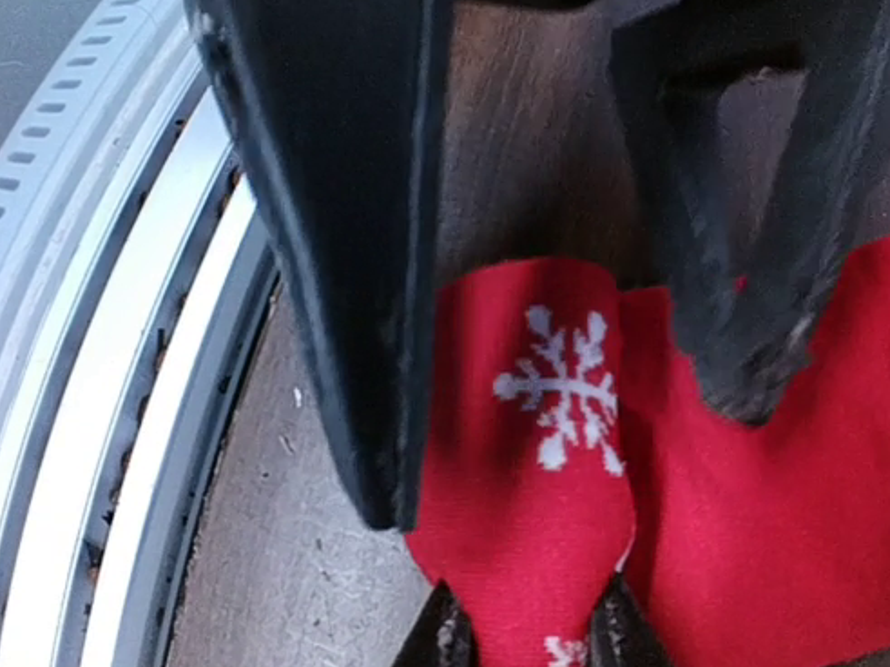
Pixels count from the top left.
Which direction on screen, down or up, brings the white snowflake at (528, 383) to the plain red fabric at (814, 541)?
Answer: down
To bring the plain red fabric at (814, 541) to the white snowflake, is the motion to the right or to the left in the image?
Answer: left
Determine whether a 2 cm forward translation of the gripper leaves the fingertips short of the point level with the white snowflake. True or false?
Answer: false
